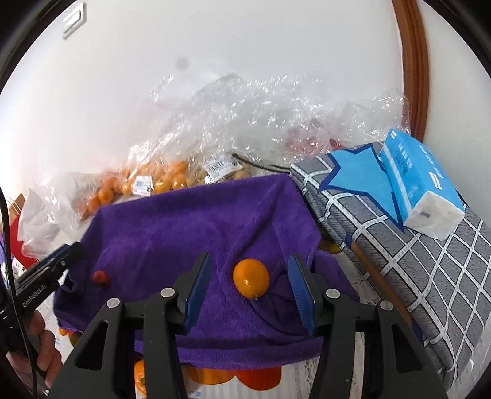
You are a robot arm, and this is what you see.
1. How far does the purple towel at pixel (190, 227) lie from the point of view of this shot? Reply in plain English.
Along the camera's viewing axis, the purple towel at pixel (190, 227) is 0.242 m out.
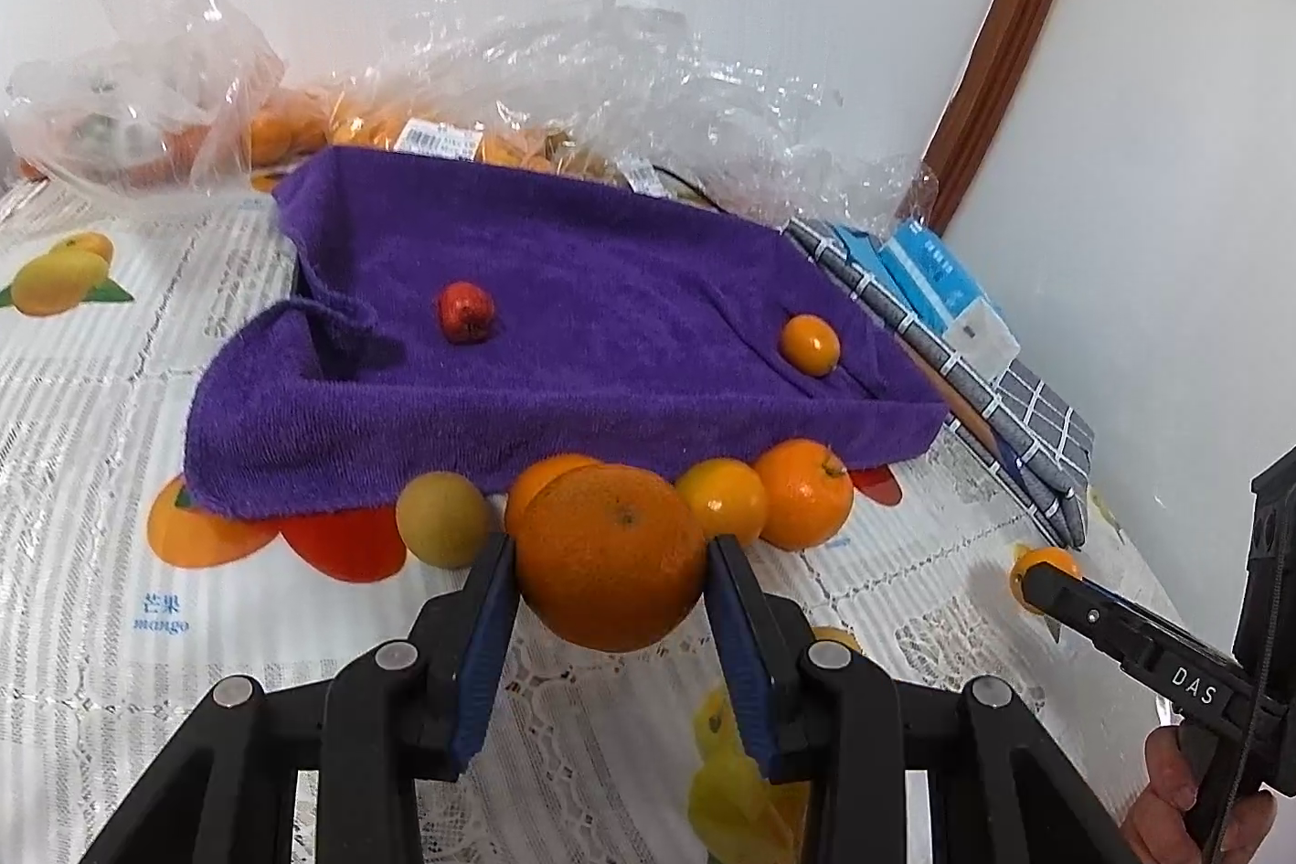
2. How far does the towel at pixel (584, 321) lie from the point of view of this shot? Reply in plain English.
Along the camera's viewing axis, the towel at pixel (584, 321) is 0.272 m out.
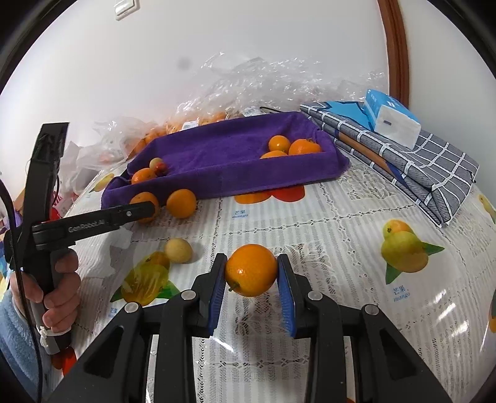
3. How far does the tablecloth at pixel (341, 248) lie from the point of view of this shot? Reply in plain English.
Along the camera's viewing axis, the tablecloth at pixel (341, 248) is 0.150 m out.
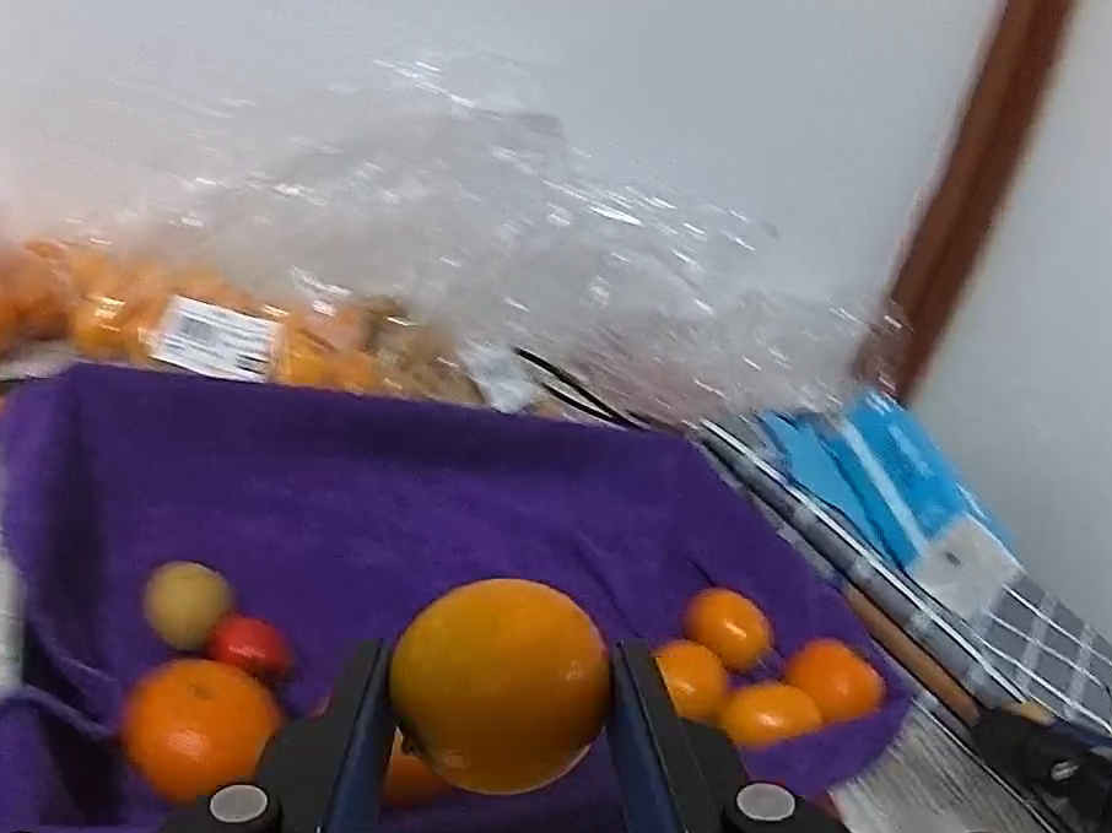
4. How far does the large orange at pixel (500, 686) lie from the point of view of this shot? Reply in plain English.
Along the camera's viewing axis, the large orange at pixel (500, 686) is 0.102 m out.
